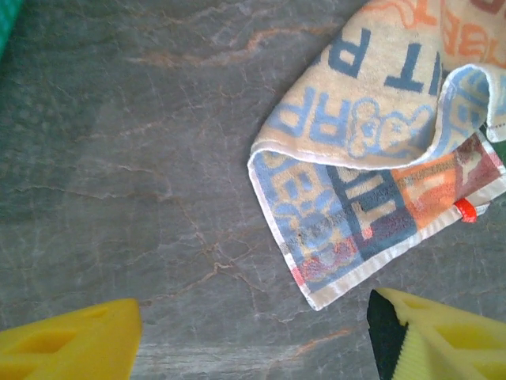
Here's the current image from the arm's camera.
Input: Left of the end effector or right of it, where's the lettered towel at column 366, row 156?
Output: right
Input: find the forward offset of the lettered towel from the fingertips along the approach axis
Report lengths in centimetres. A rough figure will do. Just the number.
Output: 19
